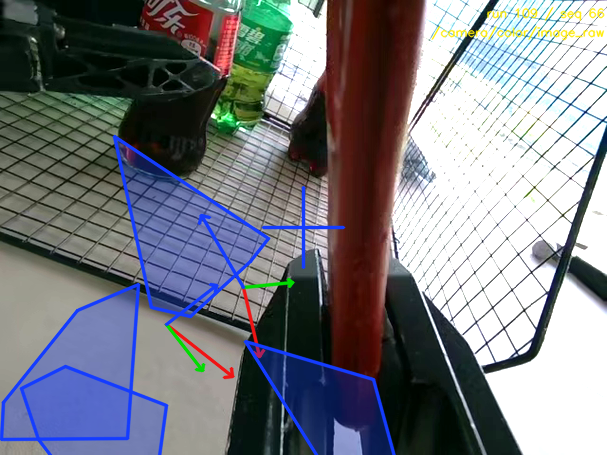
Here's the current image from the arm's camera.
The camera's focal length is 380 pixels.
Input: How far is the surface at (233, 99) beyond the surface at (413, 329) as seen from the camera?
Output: The front-to-back separation from the surface at (413, 329) back to the surface at (233, 99) is 230 mm.
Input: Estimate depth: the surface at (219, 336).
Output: The surface at (219, 336) appears at a camera distance of 177 mm.
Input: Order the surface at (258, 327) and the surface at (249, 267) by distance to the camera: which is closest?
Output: Of the surface at (258, 327) and the surface at (249, 267), the camera is closer to the surface at (258, 327).
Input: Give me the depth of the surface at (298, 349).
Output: The surface at (298, 349) has a depth from the camera of 60 mm.
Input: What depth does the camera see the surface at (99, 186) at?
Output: From the lens, the surface at (99, 186) is about 213 mm away.
